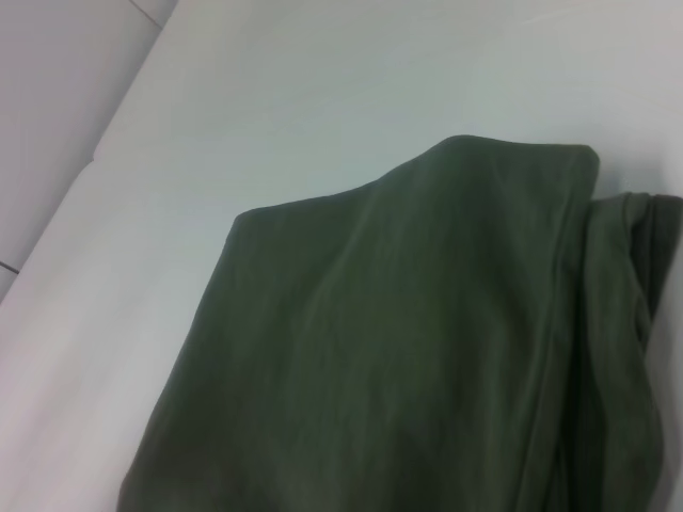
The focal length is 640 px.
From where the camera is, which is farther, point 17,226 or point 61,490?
point 17,226

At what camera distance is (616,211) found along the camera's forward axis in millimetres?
237

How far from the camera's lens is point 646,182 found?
0.879 feet

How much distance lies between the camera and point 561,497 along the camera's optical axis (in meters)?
0.206

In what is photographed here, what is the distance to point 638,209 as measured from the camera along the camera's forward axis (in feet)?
0.789

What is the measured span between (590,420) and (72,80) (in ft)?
2.629

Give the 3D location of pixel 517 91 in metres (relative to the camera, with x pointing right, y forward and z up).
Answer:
(0.091, 0.351, 0.090)

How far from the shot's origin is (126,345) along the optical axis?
19.58 inches

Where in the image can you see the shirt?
(427, 352)

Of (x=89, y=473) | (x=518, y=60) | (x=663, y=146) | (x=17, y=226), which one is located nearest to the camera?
(x=663, y=146)

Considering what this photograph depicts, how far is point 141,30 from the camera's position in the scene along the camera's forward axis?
0.895m

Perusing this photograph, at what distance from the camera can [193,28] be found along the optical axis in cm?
80.7

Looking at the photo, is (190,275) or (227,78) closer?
(190,275)

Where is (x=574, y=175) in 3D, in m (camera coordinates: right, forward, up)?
(0.091, 0.260, 0.033)

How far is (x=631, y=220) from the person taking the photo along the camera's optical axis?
235mm

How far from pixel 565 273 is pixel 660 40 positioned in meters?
0.143

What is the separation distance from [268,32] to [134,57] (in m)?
0.333

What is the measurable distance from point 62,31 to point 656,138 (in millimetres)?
765
